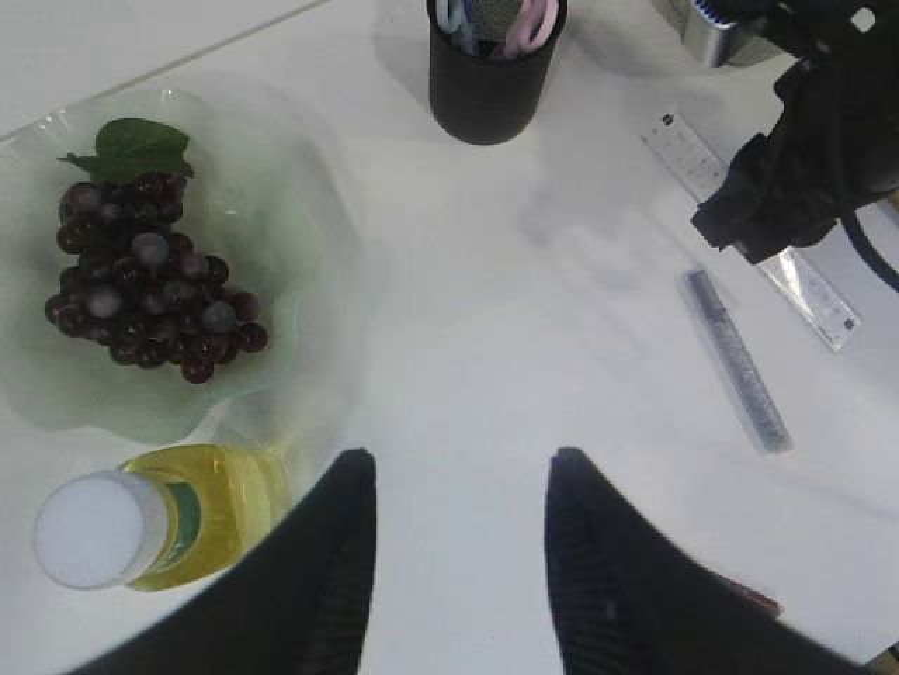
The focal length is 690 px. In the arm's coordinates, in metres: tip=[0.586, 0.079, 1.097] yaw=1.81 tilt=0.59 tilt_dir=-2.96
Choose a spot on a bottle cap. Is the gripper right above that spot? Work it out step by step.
Bottle cap: pixel (101, 528)
Spot straight below the gripper: (435, 475)
Error right in the picture ≈ -0.118 m
Error up in the picture ≈ -0.016 m
Picture right, in the arm's axes = (cos(yaw), sin(yaw)) = (cos(1.81), sin(1.81)) = (-0.237, 0.972)
Picture up, in the arm's axes = (-sin(yaw), cos(yaw)) = (-0.972, -0.237)
Move = error right * picture right + error up * picture up = -0.118 * (-0.237, 0.972) + (-0.016) * (-0.972, -0.237) = (0.044, -0.111) m
New position = tip + move = (0.586, 0.079) + (0.044, -0.111) = (0.630, -0.032) m
Distance to move = sqrt(0.044^2 + (-0.111)^2) = 0.119 m
Lined up (within 0.02 m)? 0.119 >= 0.02, so no
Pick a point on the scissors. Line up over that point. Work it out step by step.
Scissors: pixel (531, 27)
Spot straight below the gripper: (435, 475)
Error right in the picture ≈ 0.051 m
Error up in the picture ≈ 0.254 m
Picture right, in the arm's axes = (cos(yaw), sin(yaw)) = (cos(1.81), sin(1.81)) = (-0.237, 0.972)
Picture up, in the arm's axes = (-sin(yaw), cos(yaw)) = (-0.972, -0.237)
Move = error right * picture right + error up * picture up = 0.051 * (-0.237, 0.972) + 0.254 * (-0.972, -0.237) = (-0.259, -0.011) m
New position = tip + move = (0.586, 0.079) + (-0.259, -0.011) = (0.327, 0.068) m
Distance to move = sqrt((-0.259)^2 + (-0.011)^2) = 0.259 m
Already lined up (within 0.02 m)? 0.259 >= 0.02, so no
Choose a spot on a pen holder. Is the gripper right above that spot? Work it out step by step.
Pen holder: pixel (485, 99)
Spot straight below the gripper: (435, 475)
Error right in the picture ≈ 0.027 m
Error up in the picture ≈ 0.233 m
Picture right, in the arm's axes = (cos(yaw), sin(yaw)) = (cos(1.81), sin(1.81)) = (-0.237, 0.972)
Picture up, in the arm's axes = (-sin(yaw), cos(yaw)) = (-0.972, -0.237)
Move = error right * picture right + error up * picture up = 0.027 * (-0.237, 0.972) + 0.233 * (-0.972, -0.237) = (-0.233, -0.029) m
New position = tip + move = (0.586, 0.079) + (-0.233, -0.029) = (0.353, 0.050) m
Distance to move = sqrt((-0.233)^2 + (-0.029)^2) = 0.235 m
Lined up (within 0.02 m)? 0.235 >= 0.02, so no
